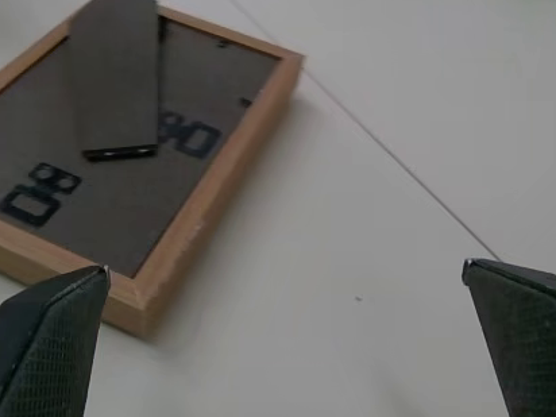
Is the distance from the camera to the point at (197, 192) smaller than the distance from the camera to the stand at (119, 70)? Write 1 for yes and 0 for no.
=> 1
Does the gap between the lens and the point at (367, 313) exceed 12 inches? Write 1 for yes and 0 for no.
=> 0
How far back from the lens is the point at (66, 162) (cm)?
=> 20.4 centimetres.
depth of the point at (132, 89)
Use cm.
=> 23.3 centimetres.
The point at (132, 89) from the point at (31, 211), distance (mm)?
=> 76 millimetres.
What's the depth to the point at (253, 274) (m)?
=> 0.216 metres.
